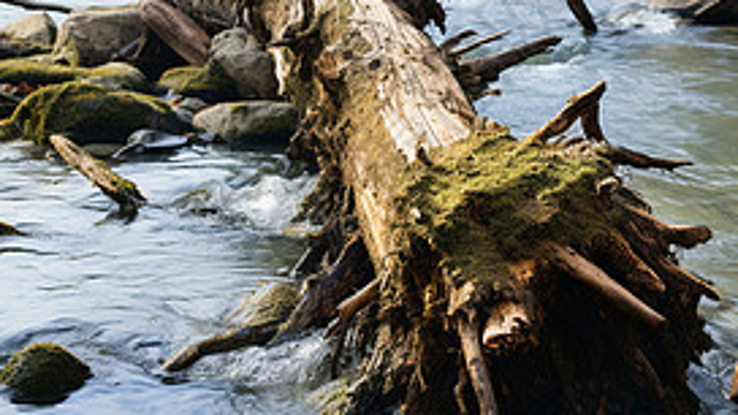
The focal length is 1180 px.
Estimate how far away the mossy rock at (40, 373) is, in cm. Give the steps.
Endpoints: (0, 374), (93, 374)
Real span ≈ 34.5 cm
Span in pixels = 93 − 0 = 93 px
Depth = focal length × real span / span in pixels = 1180 × 34.5 / 93 = 437.7 cm
